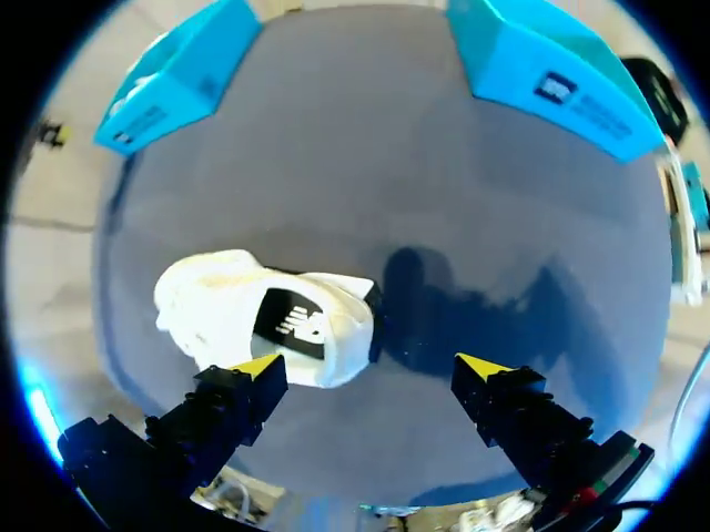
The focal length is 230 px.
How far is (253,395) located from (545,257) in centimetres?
30.8

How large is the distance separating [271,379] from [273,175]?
0.239 m

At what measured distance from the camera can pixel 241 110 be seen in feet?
0.831

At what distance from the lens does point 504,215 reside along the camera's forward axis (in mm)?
230

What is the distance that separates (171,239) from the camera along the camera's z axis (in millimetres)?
264

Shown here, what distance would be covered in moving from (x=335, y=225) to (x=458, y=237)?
0.132 metres

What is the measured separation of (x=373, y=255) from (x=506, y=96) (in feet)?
0.949

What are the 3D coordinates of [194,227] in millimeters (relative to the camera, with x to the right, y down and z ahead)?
(-250, -64, 259)

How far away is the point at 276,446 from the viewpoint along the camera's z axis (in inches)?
9.96

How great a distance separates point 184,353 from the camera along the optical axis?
0.264 metres

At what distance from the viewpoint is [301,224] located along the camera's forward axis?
9.72 inches

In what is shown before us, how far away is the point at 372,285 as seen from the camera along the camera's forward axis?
231mm

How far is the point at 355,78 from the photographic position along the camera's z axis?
0.240 m

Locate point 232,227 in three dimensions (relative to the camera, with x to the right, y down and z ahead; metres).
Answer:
(-0.174, -0.057, 0.254)

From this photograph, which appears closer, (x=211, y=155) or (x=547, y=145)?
(x=547, y=145)

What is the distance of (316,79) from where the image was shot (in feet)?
0.802

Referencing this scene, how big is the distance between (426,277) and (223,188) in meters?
0.283

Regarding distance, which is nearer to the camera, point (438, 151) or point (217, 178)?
point (438, 151)

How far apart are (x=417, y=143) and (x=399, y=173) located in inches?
1.82

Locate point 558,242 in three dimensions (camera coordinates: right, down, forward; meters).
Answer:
(0.240, -0.039, 0.224)

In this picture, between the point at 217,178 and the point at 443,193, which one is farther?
the point at 217,178
